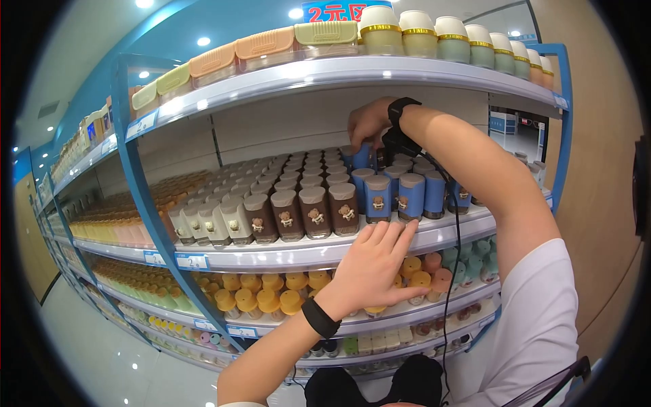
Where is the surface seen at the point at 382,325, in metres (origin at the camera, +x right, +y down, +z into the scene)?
(0.174, 0.469, 0.598)

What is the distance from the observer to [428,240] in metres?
0.336

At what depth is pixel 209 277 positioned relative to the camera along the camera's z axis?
0.535 meters

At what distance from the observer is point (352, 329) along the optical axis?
1.990 ft

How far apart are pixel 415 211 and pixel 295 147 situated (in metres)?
0.421

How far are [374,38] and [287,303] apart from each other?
544mm

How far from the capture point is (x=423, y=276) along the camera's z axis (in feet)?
1.440

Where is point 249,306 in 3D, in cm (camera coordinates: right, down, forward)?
(-20.9, 29.1, 43.7)

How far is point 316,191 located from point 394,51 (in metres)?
0.241

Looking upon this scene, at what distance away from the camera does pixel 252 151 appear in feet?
2.059

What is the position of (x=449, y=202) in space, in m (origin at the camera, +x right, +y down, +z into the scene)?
(0.238, 0.024, 0.378)

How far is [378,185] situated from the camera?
0.335 meters

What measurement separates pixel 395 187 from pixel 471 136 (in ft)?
0.617

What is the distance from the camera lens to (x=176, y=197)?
16.46 inches

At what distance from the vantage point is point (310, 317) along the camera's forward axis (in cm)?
25.2

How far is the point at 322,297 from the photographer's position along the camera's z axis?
0.891 feet

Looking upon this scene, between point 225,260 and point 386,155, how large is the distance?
1.698 ft
